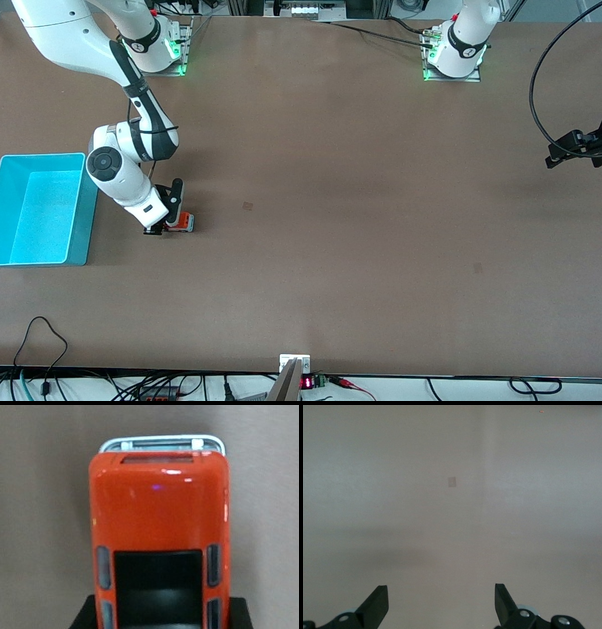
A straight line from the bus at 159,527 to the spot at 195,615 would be 32 mm long.
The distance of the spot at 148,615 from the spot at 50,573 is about 75 mm.
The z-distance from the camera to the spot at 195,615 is 131 mm.
